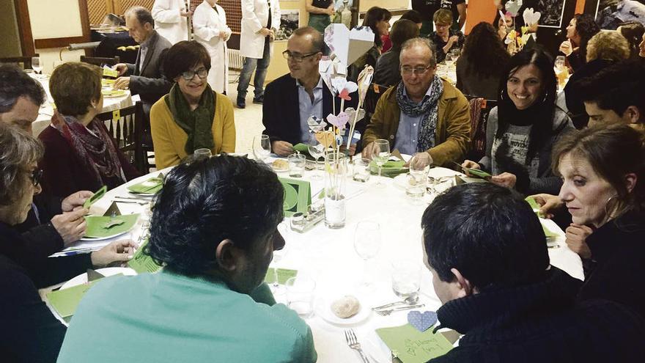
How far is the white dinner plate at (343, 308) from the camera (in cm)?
144.6
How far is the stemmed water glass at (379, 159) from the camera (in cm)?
260.2
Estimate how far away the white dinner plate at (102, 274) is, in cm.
164.2
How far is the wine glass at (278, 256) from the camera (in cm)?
177.7
